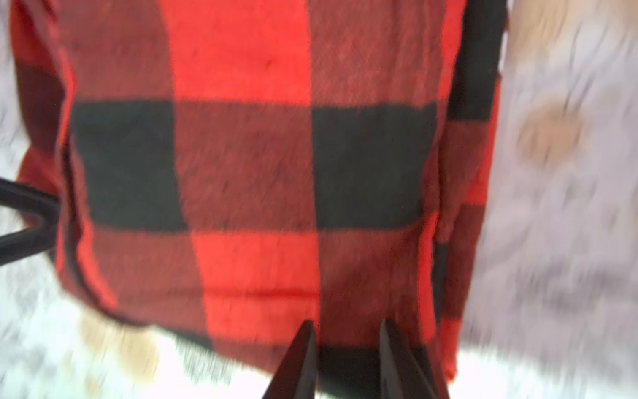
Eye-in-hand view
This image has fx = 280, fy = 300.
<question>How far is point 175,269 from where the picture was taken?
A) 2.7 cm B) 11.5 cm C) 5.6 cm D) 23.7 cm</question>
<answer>B</answer>
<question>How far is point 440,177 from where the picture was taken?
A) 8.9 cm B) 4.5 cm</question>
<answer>A</answer>
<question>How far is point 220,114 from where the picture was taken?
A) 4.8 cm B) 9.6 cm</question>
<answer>B</answer>
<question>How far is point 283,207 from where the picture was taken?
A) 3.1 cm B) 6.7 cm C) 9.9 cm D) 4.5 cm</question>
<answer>C</answer>
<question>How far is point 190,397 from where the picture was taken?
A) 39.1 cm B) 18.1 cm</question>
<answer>B</answer>
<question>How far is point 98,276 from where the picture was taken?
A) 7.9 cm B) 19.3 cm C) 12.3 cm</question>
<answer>C</answer>
